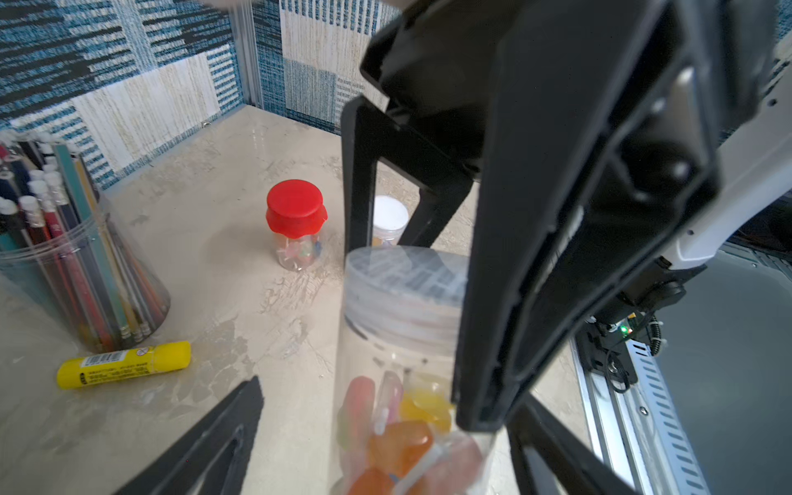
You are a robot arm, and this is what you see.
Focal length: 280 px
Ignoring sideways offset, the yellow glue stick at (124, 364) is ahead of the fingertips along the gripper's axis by 5 inches.
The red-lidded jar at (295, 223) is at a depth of 12 inches.
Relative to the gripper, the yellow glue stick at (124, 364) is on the left.
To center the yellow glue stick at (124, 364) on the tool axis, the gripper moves 9 inches to the left and 5 inches down.
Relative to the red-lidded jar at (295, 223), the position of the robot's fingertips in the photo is lower.
